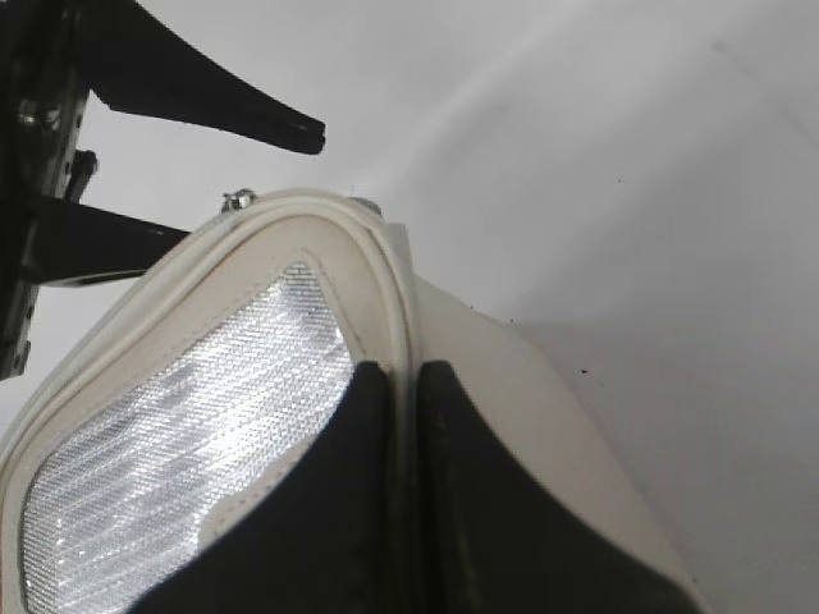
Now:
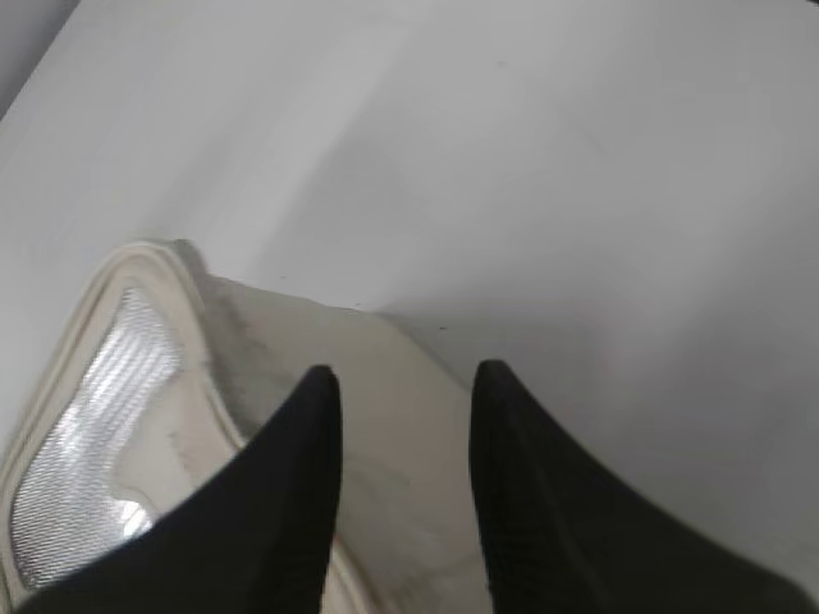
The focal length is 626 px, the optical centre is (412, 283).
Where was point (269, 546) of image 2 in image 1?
on the gripper
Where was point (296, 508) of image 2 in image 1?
on the gripper
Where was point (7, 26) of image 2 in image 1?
out of view
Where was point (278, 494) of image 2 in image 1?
on the gripper
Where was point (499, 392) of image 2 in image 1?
on the gripper
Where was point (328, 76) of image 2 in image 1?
out of view
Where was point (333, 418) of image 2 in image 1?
on the gripper
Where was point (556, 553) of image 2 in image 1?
on the gripper
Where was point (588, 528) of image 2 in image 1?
on the gripper
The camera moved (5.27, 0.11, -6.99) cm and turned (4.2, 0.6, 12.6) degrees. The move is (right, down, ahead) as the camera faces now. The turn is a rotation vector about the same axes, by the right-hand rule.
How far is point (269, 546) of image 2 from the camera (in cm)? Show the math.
Match in image 1: it moves with the camera, so can't triangulate
Estimated depth ≈ 6.7 cm
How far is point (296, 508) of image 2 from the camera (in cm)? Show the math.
Match in image 1: it moves with the camera, so can't triangulate
Estimated depth ≈ 8.1 cm
